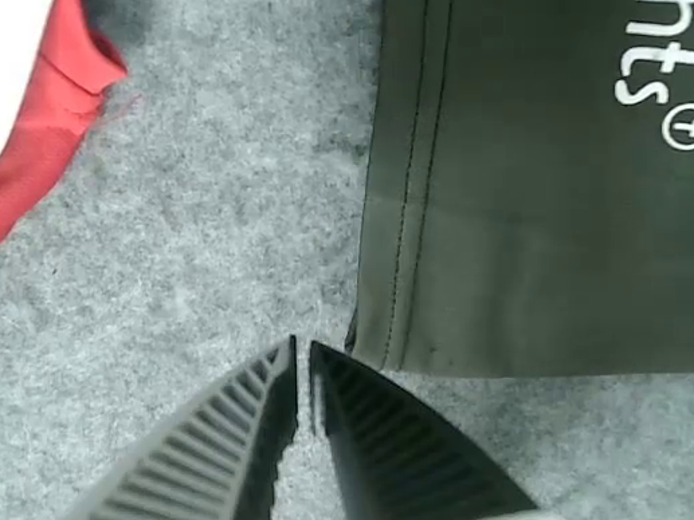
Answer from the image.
### From where the camera stands, is the spot at pixel (689, 65) or the spot at pixel (345, 428) closer?
the spot at pixel (345, 428)

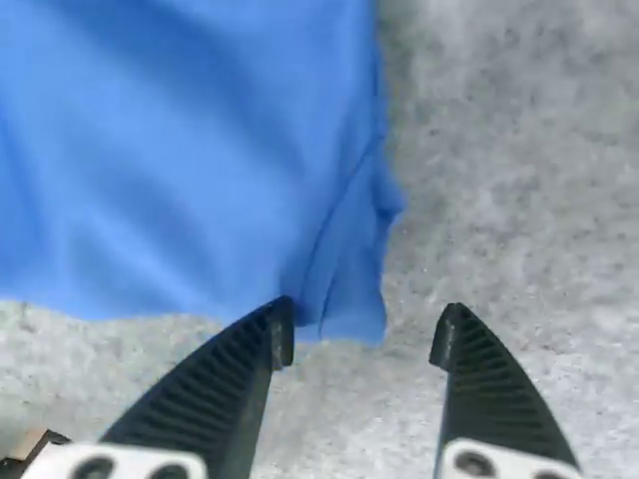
### From where the camera stands, is the spot at pixel (386, 39) or the spot at pixel (428, 242) closer?
the spot at pixel (386, 39)

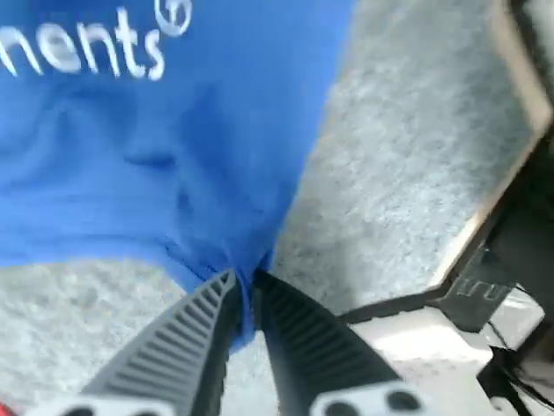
### From where the camera stands, is the spot at pixel (190, 394) or the spot at pixel (415, 299) closer?
the spot at pixel (190, 394)

